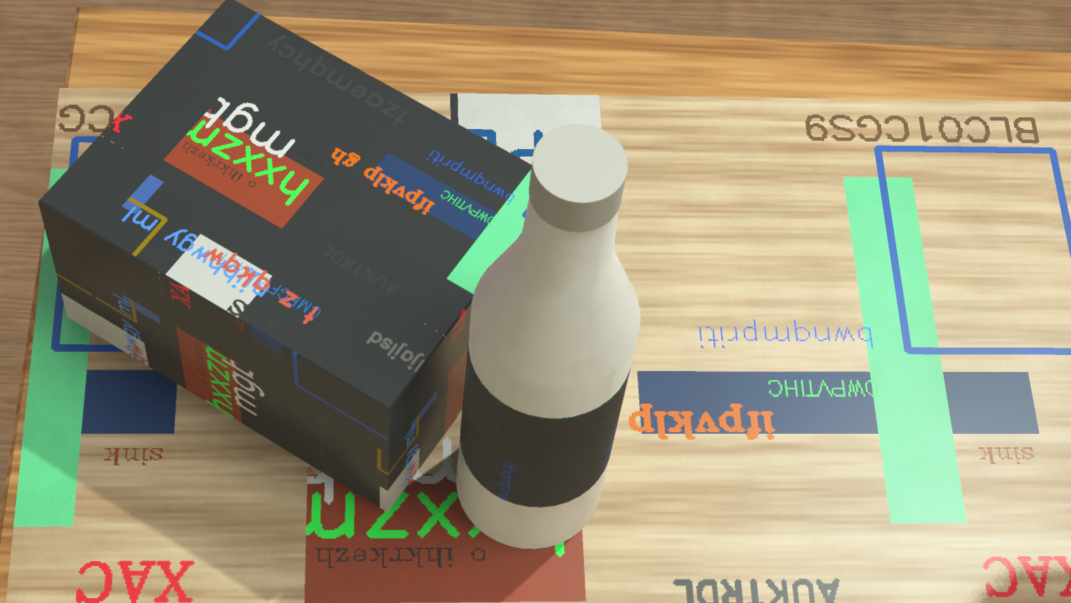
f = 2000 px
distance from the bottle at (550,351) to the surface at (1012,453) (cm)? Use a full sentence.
The estimated distance from the surface at (1012,453) to the bottle at (550,351) is 26.3 cm.
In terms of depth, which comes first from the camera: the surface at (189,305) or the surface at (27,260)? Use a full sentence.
Between the surface at (189,305) and the surface at (27,260), the one more in the foreground is the surface at (189,305).
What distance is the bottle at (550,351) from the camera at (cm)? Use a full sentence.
Along the camera's viewing axis, the bottle at (550,351) is 67.9 cm out.
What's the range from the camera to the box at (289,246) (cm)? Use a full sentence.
The box at (289,246) has a depth from the camera of 76.7 cm.
